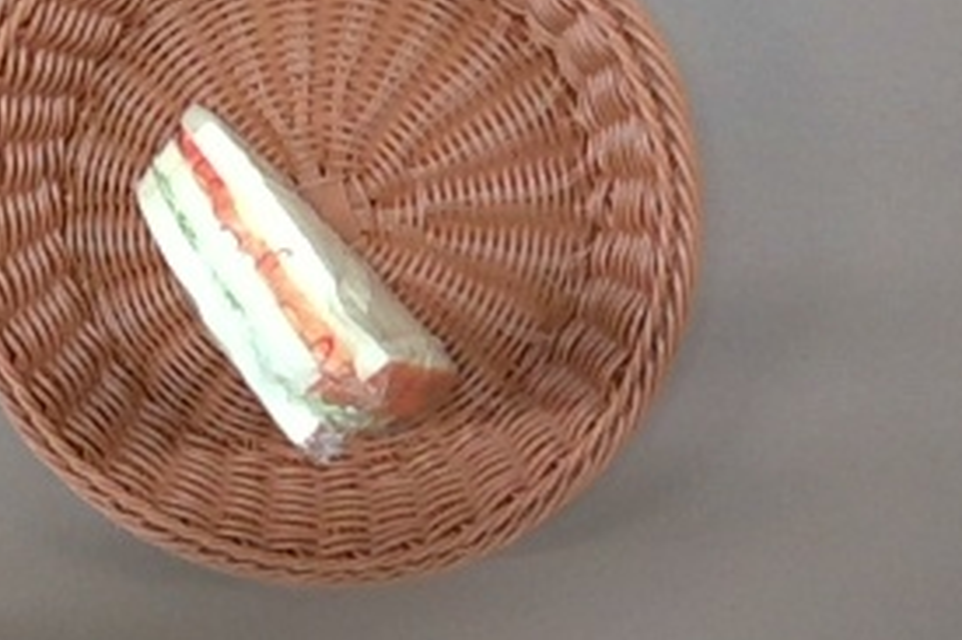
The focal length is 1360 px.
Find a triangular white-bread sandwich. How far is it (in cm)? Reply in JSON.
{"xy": [323, 340], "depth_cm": 47.4}
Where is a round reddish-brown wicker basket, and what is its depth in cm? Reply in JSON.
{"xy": [400, 26], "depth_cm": 54.7}
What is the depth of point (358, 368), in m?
0.468
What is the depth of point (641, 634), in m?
0.620
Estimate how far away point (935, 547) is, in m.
0.606
